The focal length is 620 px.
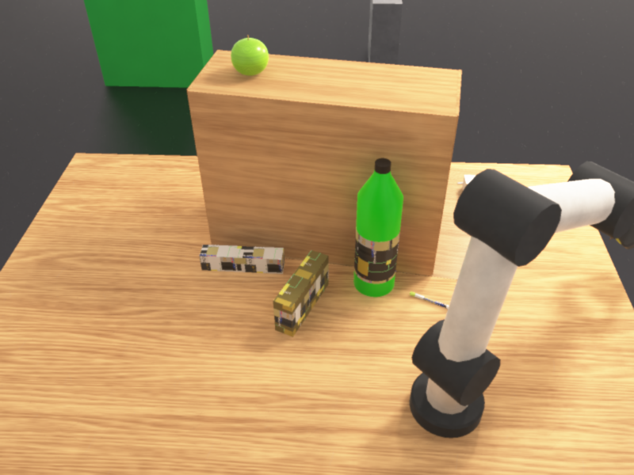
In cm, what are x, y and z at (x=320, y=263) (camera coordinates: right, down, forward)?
(0.7, 5.3, 125.7)

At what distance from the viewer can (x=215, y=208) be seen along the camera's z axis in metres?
1.35

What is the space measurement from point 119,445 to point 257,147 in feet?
1.97

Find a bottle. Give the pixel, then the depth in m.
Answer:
[377,232], 1.185 m

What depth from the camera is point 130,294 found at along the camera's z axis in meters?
1.31

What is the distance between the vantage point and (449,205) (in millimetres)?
1538

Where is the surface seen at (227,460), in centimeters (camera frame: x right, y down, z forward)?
(-14.8, 37.0, 102.3)

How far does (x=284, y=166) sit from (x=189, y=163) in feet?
1.75

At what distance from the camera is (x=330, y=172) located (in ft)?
4.02

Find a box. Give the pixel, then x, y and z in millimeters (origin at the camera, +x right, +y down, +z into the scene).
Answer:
(301,293), at (-30, 108, 1194)

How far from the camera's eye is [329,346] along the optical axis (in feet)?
3.95

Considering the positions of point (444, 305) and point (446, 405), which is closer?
point (446, 405)

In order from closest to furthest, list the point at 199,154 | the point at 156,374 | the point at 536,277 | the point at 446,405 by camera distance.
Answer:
the point at 446,405, the point at 156,374, the point at 199,154, the point at 536,277

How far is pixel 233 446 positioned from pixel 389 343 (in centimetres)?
35.9

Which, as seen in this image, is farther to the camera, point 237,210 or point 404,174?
point 237,210

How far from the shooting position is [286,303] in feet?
3.85

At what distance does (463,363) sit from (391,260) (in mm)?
335

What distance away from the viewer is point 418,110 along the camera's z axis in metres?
1.11

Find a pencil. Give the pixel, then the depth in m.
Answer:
[429, 300], 1.286 m

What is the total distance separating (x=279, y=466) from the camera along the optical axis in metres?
1.01
